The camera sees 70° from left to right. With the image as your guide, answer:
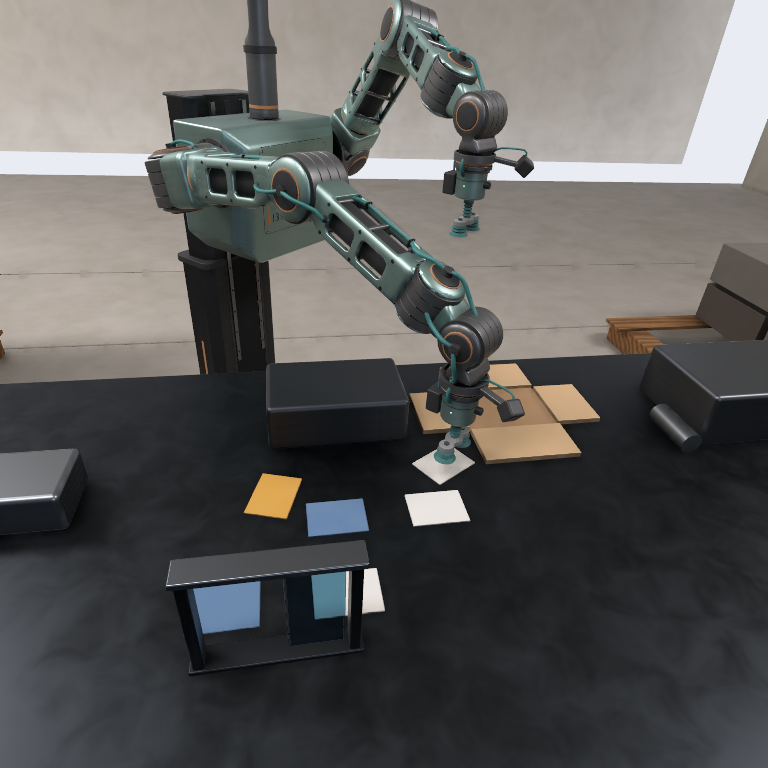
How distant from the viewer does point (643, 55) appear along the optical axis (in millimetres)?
7169

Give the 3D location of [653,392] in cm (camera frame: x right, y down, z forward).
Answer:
(50.0, 1.6, 101.0)

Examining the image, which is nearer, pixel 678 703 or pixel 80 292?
pixel 678 703

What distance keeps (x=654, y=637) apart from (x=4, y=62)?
26.410 ft

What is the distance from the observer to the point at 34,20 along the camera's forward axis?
589.9 cm

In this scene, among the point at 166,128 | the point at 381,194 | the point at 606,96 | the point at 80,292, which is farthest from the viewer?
the point at 606,96

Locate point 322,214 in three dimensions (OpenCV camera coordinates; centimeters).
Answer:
(-8.6, -23.8, 76.6)

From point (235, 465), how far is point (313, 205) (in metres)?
0.397

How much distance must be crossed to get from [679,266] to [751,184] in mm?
3742

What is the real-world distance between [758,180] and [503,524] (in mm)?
7862

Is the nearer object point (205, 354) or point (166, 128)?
point (205, 354)

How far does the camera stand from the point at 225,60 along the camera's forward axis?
6.396m

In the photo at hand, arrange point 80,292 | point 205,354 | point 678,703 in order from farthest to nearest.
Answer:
1. point 80,292
2. point 205,354
3. point 678,703

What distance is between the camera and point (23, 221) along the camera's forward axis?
14.281 ft

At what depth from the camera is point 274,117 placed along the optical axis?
45.04 inches

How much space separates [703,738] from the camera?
0.525 meters

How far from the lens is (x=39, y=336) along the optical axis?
2.818 meters

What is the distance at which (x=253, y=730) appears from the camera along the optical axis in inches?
20.12

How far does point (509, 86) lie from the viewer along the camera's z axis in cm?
708.8

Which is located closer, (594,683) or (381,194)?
(594,683)

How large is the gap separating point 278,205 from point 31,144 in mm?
7475

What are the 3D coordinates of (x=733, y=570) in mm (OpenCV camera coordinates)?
(448, 239, 698)

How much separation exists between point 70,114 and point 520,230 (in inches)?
215.06
